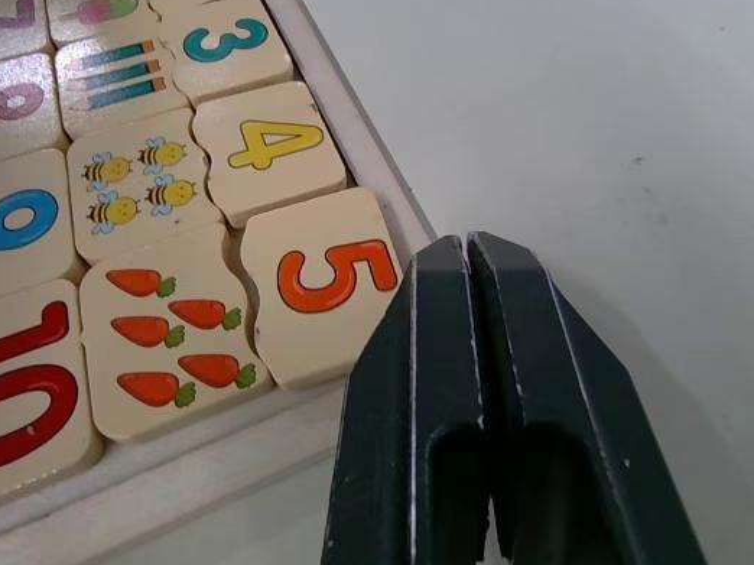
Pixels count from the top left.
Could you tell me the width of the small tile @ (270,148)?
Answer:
About 27 millimeters.
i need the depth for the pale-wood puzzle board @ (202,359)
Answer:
About 97 millimeters.
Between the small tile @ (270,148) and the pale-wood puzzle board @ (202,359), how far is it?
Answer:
About 49 millimeters.
